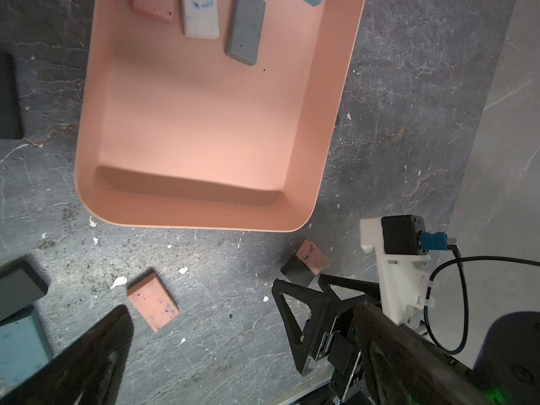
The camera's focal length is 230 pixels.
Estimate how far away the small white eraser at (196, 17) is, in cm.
16.9
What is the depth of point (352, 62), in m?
0.255
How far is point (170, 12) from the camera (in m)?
0.155
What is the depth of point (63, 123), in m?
0.148
